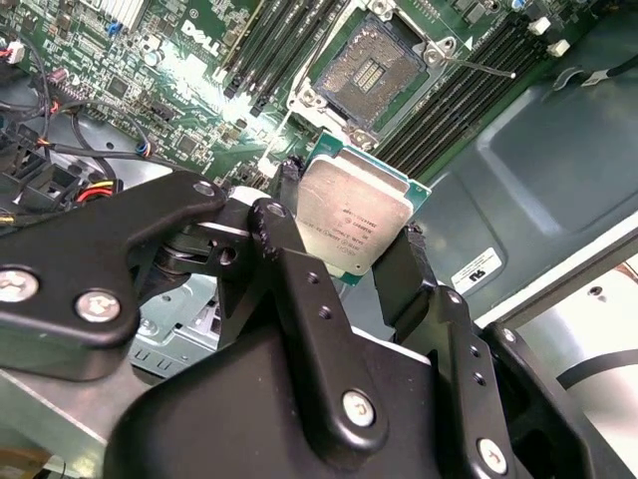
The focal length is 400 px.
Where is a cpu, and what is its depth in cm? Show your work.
Position in the image: (354, 212)
Endpoints: (298, 184), (393, 239)
Size in the image = √((393 - 298)² + (239 - 184)²) = 110 px
True size ≈ 4.2 cm
Depth = focal length × true size / size in the image = 400 × 4.2 / 110 = 15.3 cm
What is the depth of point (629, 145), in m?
0.188
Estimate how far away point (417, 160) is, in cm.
29.9
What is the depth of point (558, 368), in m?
0.338
